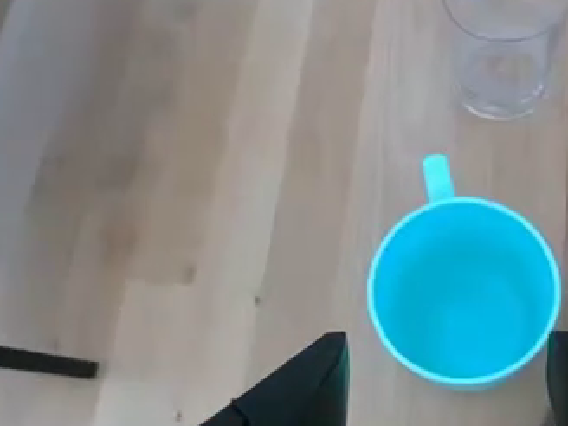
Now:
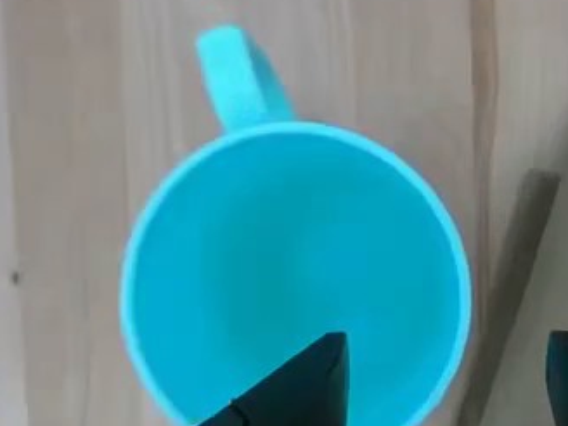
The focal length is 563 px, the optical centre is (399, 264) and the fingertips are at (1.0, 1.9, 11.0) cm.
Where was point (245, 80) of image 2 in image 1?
[445, 176]
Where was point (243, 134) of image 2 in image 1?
[446, 201]
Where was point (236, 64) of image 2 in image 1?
[441, 169]
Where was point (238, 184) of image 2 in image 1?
[432, 234]
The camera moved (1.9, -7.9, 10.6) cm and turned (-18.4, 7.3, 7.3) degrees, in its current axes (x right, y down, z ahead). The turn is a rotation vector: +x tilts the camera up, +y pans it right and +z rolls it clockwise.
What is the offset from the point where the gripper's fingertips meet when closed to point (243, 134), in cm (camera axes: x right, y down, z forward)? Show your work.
In image 1: (446, 201)
Lens distortion: small
Without the rotation = (446, 201) rotated by (18.4, -7.3, -7.3) degrees = (353, 3)
Shift in y = 3 − 134 = -131 px
Pixels from centre = 3 − 264 = -261 px
Depth = (focal length × move down − pixels from centre × move ahead) ÷ shift = (563 × (-7.9) − (-261) × 10.6) ÷ (-131) = (-4447.7 − (-2766.6)) ÷ (-131) = -1681.1 ÷ (-131) = 12.8 cm
Right of the camera = (x − centre x) × depth ÷ focal length = (243 − 399) × 12.8 ÷ 563 = -3.5 cm
Down from the camera = (y − centre y) × depth ÷ focal length = (134 − 264) × 12.8 ÷ 563 = -3.0 cm
From the fingertips = (right, down, depth) − fingertips = (-3.5, -3.0, 12.8) − (1.0, 1.9, 11.0) = (-4.5, -4.9, 1.8) cm
Between the fingers? no
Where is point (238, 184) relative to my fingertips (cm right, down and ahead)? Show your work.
In image 1: (432, 234)
Lens distortion: small
Without the rotation = (432, 234) rotated by (18.4, -7.3, -7.3) degrees = (343, 43)
Shift in y = 43 − 184 = -141 px
Pixels from centre = 43 − 264 = -221 px
Depth = (focal length × move down − pixels from centre × move ahead) ÷ shift = (563 × (-7.9) − (-221) × 10.6) ÷ (-141) = (-4447.7 − (-2342.6)) ÷ (-141) = -2105.1 ÷ (-141) = 14.9 cm
Right of the camera = (x − centre x) × depth ÷ focal length = (238 − 399) × 14.9 ÷ 563 = -4.3 cm
Down from the camera = (y − centre y) × depth ÷ focal length = (184 − 264) × 14.9 ÷ 563 = -2.1 cm
From the fingertips = (right, down, depth) − fingertips = (-4.3, -2.1, 14.9) − (1.0, 1.9, 11.0) = (-5.3, -4.0, 3.9) cm
Between the fingers? no
